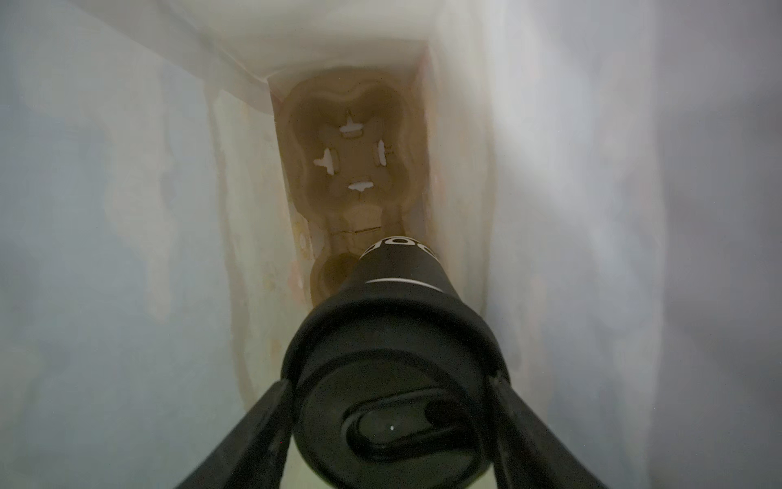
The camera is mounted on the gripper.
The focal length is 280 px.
Q: Which horizontal side of the brown pulp cup carrier at x=351, y=156 does the robot's hand occupy in the photo?
A) right
B) left
A: A)
Q: Suppose the brown pulp cup carrier at x=351, y=156 doesn't move. Would the takeout coffee at x=393, y=334 have to travel farther from the camera or closer to the camera to reach it?
A) closer
B) farther
A: B)
Q: For the gripper to back away from the takeout coffee at x=393, y=334, is the correct image-space direction up or down?
A) up
B) down
A: B)
